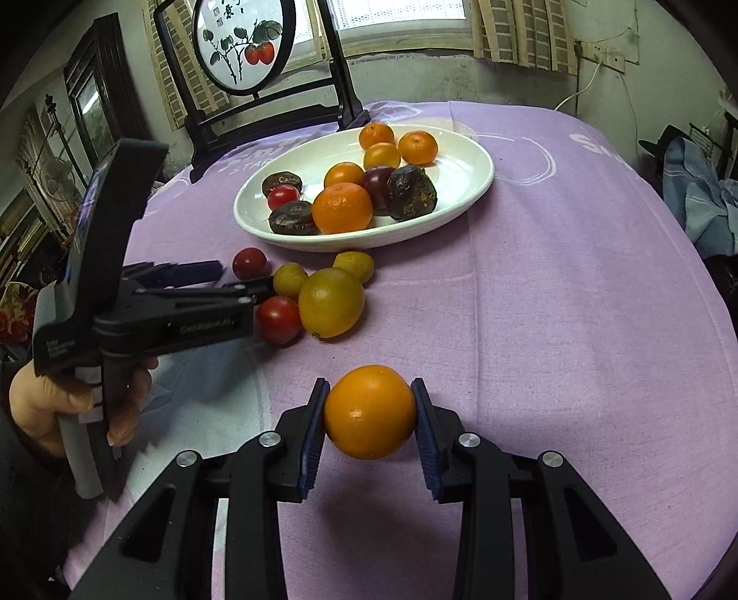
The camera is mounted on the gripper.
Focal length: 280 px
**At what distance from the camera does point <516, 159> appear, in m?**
0.256 meters

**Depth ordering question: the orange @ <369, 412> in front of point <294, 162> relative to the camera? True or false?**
true

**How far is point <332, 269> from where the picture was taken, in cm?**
16.2 centimeters

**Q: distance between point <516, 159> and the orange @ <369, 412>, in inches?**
12.3 inches

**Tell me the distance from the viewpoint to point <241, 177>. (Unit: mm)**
365 millimeters

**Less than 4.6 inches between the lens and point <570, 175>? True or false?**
false

